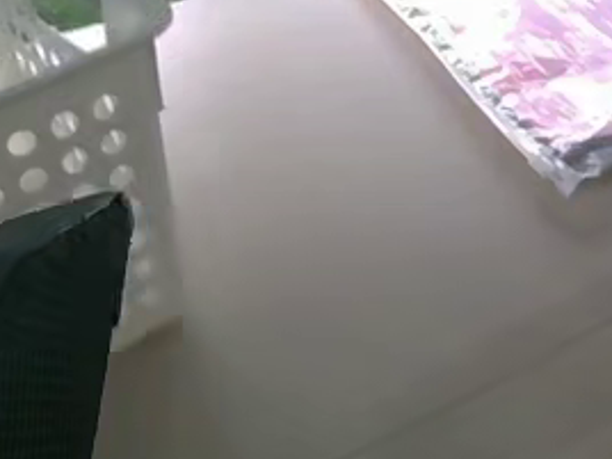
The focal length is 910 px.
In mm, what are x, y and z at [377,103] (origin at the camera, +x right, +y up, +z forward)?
(38, 64, 466)

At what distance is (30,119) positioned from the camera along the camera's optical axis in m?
0.260

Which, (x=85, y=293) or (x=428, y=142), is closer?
(x=85, y=293)

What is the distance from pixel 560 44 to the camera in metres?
0.466

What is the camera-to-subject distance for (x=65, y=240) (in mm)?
83

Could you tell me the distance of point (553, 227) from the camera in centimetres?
37.8

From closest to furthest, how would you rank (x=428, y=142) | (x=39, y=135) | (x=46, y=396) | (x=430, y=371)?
(x=46, y=396), (x=39, y=135), (x=430, y=371), (x=428, y=142)

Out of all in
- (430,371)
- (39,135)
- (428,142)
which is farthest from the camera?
(428,142)

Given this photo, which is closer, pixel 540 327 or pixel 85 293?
pixel 85 293

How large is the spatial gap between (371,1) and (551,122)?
0.605 ft

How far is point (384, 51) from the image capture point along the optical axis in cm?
50.4

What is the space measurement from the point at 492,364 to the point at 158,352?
12.3 cm

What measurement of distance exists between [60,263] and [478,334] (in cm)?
27.3

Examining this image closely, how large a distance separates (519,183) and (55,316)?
344 millimetres

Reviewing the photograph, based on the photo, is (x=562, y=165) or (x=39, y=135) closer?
(x=39, y=135)

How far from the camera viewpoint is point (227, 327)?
35.6 cm

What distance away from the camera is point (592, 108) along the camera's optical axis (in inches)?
16.42

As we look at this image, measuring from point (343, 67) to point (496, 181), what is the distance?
0.133 m

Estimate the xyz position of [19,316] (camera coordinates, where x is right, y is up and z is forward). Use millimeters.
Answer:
(-22, -7, 72)

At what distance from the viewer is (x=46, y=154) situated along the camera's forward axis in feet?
0.885

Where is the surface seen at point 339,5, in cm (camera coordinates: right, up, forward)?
(2.1, 13.7, 55.5)

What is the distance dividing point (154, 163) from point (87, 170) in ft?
0.076

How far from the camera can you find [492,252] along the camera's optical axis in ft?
1.220
